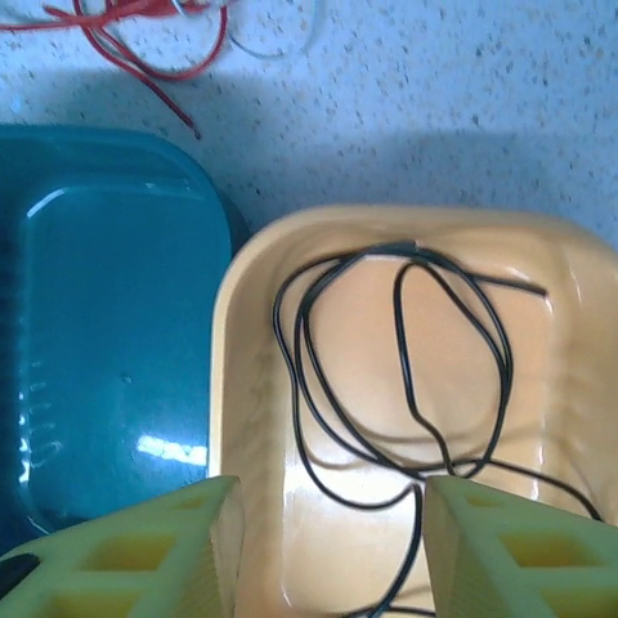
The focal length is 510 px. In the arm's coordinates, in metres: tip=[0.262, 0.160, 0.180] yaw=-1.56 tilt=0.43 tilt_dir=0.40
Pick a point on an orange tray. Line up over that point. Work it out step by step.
Orange tray: at (318, 559)
Going straight down, the gripper lands at: (387, 361)
Error right in the image ~ -0.037 m
Error up in the image ~ -0.108 m
Image right, in the arm's axes = (cos(yaw), sin(yaw)) = (cos(-1.56), sin(-1.56)) = (0.011, -1.000)
Image up, in the arm's axes = (-sin(yaw), cos(yaw)) = (1.000, 0.011)
Move = error right * image right + error up * image up = -0.037 * (0.011, -1.000) + (-0.108) * (1.000, 0.011) = (-0.108, 0.036) m
Target = tip + move = (0.262, 0.160) + (-0.108, 0.036) = (0.154, 0.196) m
Length of the move = sqrt((-0.108)**2 + 0.036**2) = 0.114 m
Lined up before the move (within 0.02 m)? 0.114 >= 0.02, so no
